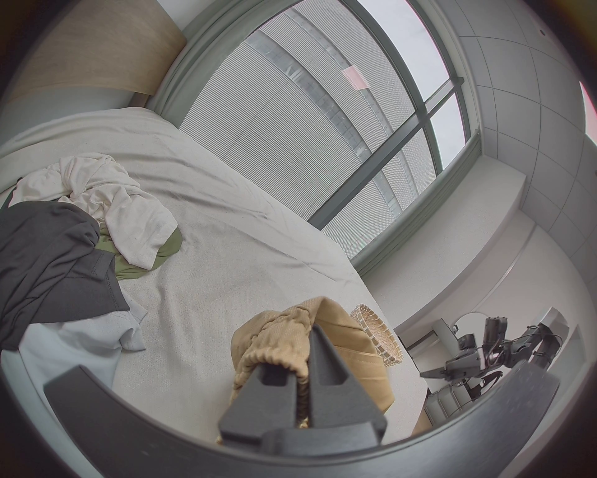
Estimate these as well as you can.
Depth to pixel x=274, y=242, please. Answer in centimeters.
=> approximately 61.3 cm
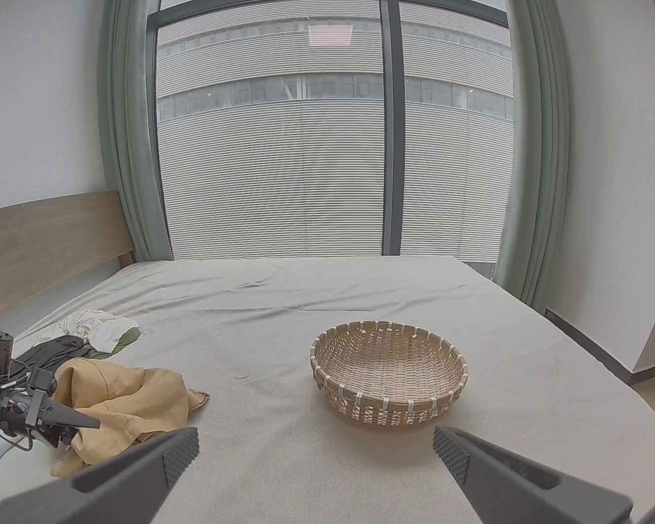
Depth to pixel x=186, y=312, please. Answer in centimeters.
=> approximately 74.5 cm
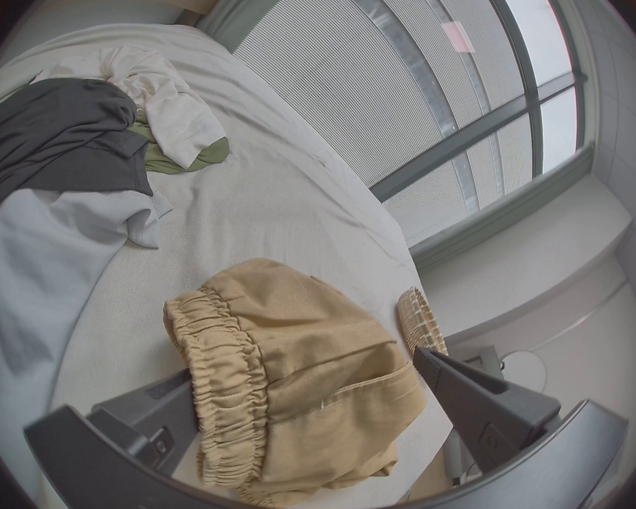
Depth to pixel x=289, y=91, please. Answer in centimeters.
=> approximately 87.5 cm
